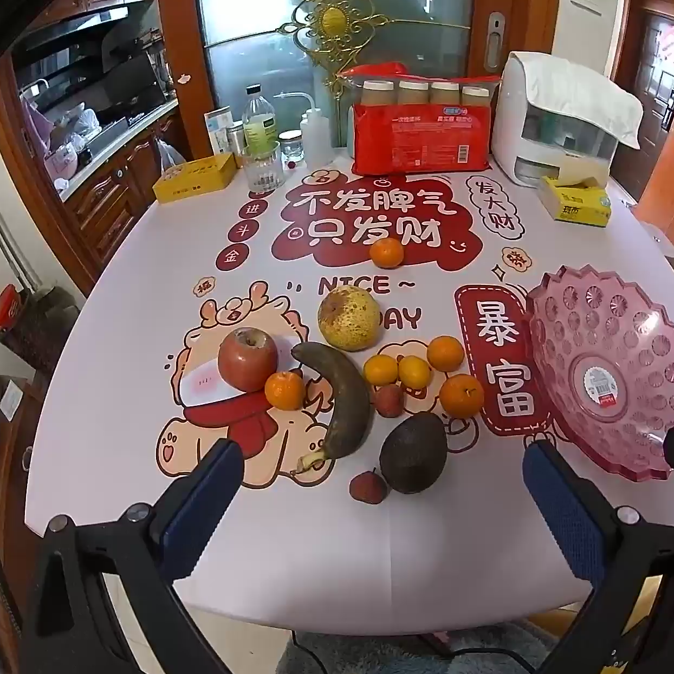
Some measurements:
> Set the gripper width for the yellow pear at (349, 317): how wide is it?
Around 69 mm
> How far is the avocado at (413, 452) from the red apple at (247, 357)?
Around 183 mm
> Which is nearest the camera out of the yellow tin at (195, 179) and the avocado at (413, 452)?
The avocado
> Is the yellow pear at (349, 317) nearer to the camera than the white appliance at (561, 127), or the other way round?
The yellow pear
> From this vantage point, how far off is the dark overripe banana at (342, 409)?
Around 312 mm
> quick check: the empty pink plastic fruit bowl at (615, 376) or the yellow tissue box at (577, 200) closer to cam?
The empty pink plastic fruit bowl
> How far is the red apple at (247, 357) from me, looking through this camera?
Around 315 mm
